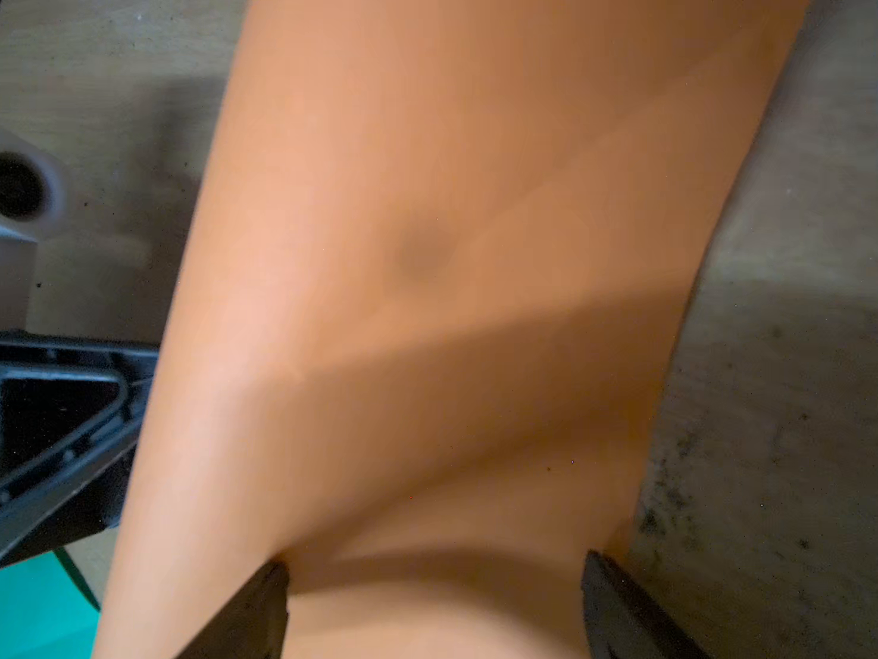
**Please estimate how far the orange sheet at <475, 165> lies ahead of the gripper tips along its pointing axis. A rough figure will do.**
~3cm

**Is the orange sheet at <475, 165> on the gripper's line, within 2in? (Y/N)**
N

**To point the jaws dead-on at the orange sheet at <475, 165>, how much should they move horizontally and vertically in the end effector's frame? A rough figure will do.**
right 1cm; up 8cm

